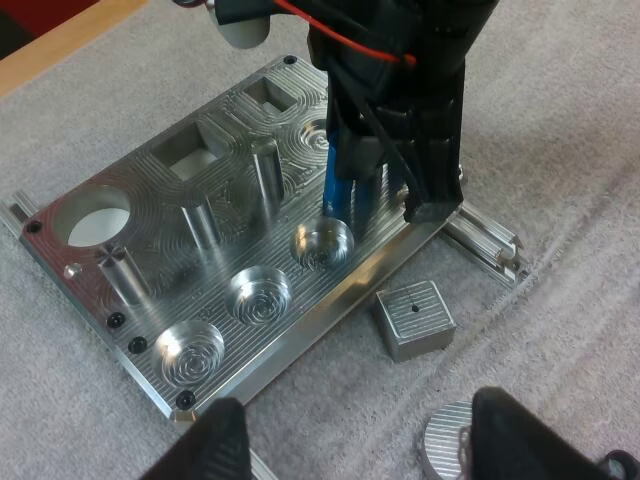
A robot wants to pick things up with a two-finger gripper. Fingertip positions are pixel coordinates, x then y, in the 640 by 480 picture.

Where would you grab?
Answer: [[96, 299], [157, 263]]

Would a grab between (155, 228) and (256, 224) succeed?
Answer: Yes

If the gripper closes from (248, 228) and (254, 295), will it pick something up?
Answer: No

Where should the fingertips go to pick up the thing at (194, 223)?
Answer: [[173, 240], [234, 219]]

